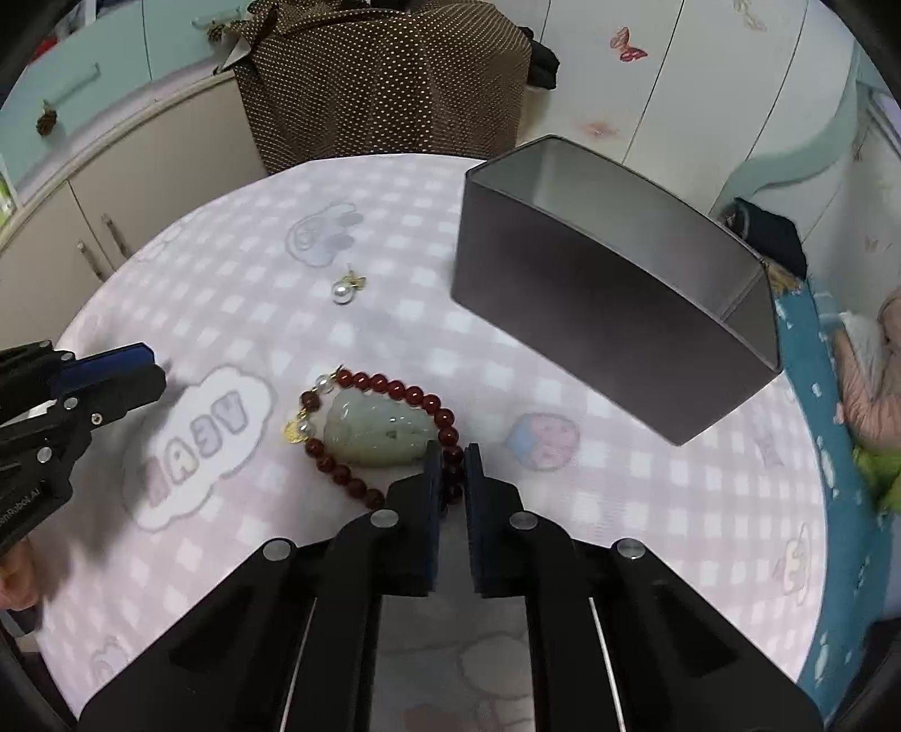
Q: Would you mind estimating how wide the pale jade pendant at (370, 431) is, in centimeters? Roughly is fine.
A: 3 cm.
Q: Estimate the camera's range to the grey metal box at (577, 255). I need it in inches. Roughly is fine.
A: 4 in.
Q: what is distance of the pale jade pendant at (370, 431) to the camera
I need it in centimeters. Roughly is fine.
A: 12 cm.
